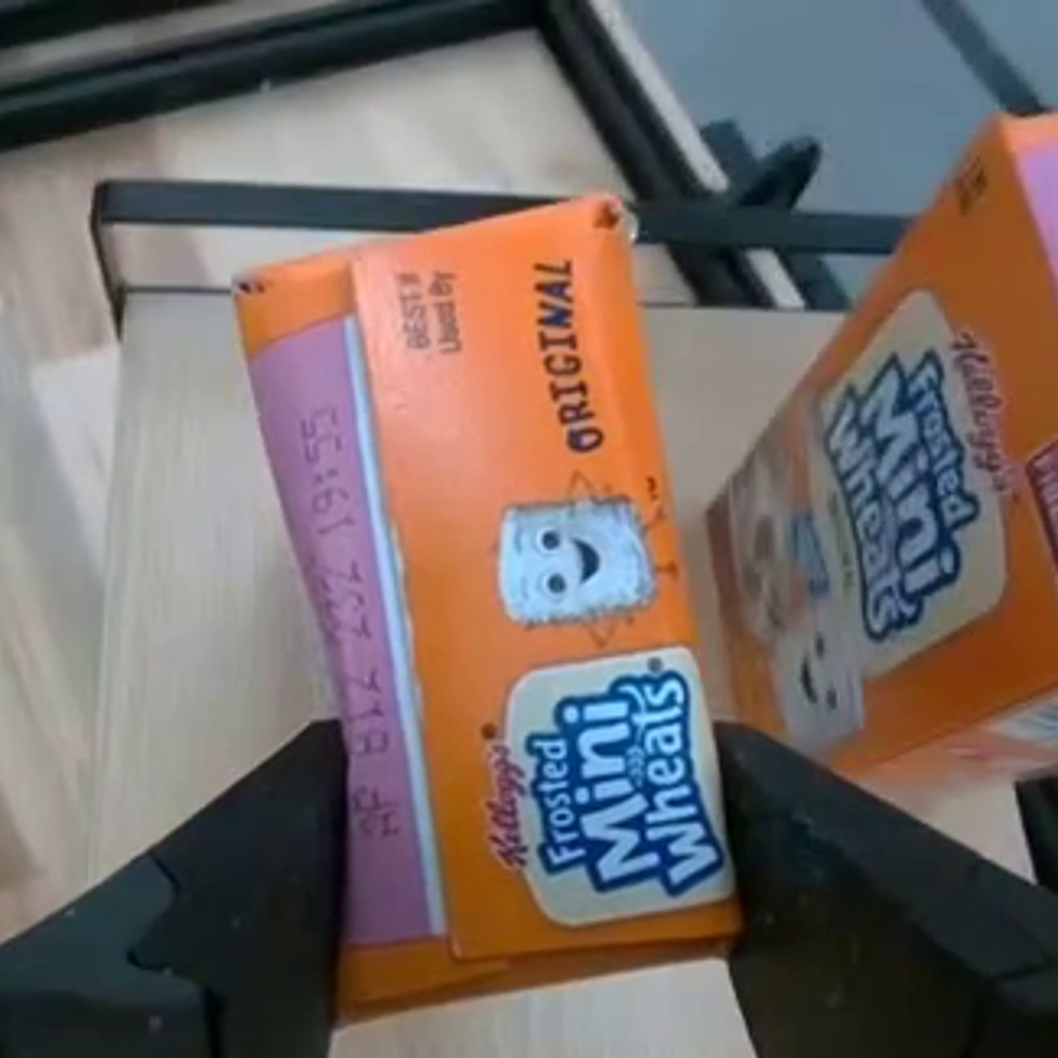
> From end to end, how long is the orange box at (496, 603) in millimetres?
65 millimetres
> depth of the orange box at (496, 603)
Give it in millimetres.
88 millimetres
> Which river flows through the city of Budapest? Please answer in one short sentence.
The Danube flows through Budapest.
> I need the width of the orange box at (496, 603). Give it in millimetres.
31 millimetres
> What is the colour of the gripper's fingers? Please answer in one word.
Black
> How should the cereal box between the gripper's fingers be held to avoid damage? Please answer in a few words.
Gently, without crushing the cardboard.
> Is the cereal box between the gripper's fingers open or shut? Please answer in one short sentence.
The cereal box is shut.
